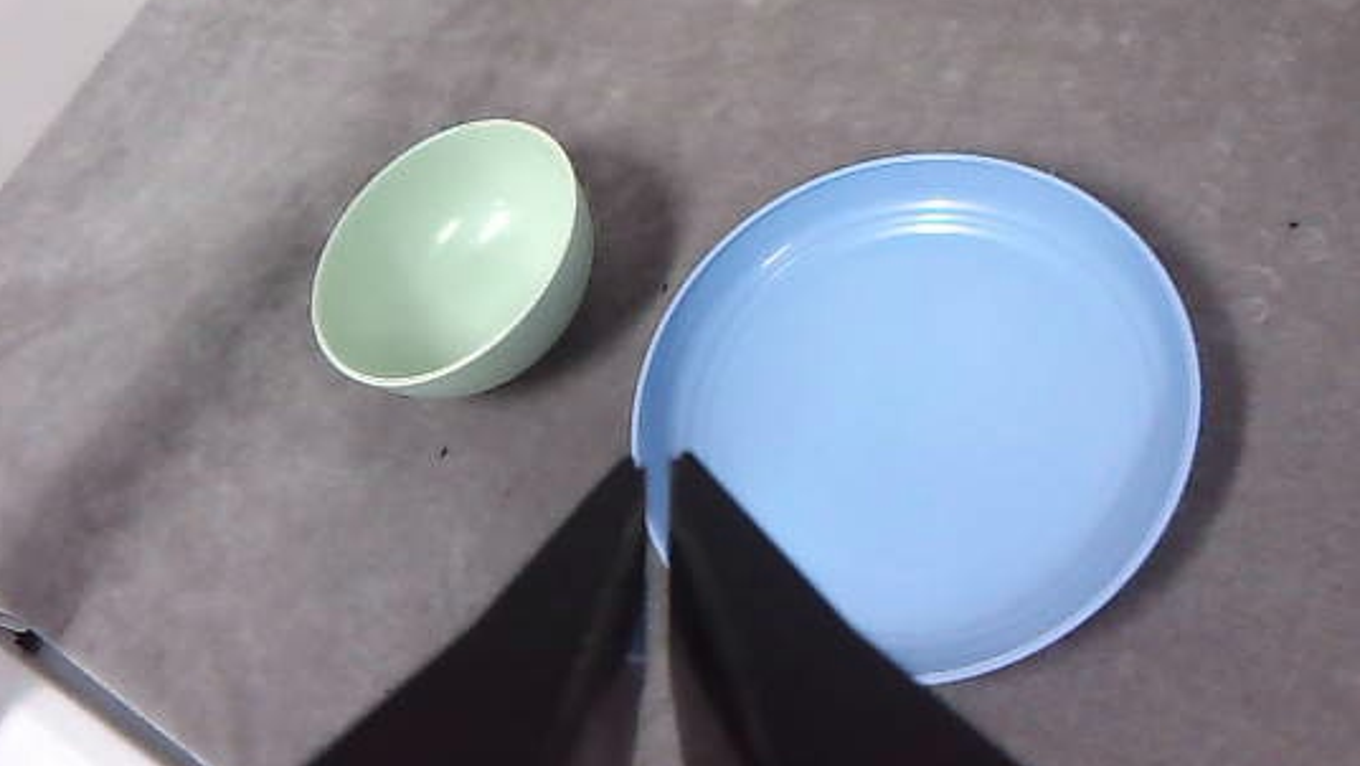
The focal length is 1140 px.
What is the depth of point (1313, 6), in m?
0.44
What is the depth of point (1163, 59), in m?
0.46
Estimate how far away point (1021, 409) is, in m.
0.40
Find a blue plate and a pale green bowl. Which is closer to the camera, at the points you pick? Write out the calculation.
Blue plate: pixel (927, 363), depth: about 42.3 cm
Pale green bowl: pixel (455, 267), depth: about 54.8 cm
Depths: 42.3 < 54.8
Closer to the camera: blue plate
